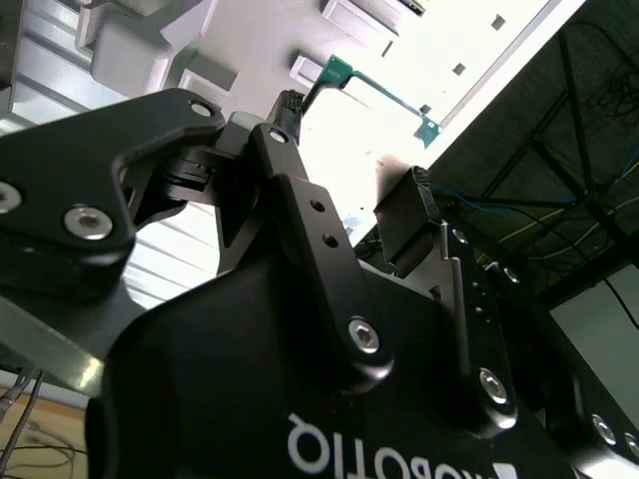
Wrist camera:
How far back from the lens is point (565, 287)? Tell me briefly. Close to 117.8 cm.
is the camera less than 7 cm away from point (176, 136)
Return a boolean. False
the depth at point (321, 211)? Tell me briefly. Estimated at 9.4 cm.
